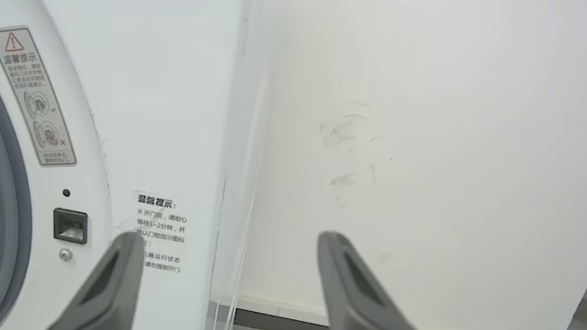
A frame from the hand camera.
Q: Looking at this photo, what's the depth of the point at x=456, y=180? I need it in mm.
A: 885 mm
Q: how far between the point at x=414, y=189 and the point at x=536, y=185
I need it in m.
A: 0.212 m
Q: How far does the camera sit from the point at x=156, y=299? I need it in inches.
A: 10.4 in
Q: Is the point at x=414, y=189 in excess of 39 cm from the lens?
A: Yes
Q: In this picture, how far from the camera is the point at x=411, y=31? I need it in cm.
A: 82.6 cm
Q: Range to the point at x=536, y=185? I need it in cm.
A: 88.2 cm
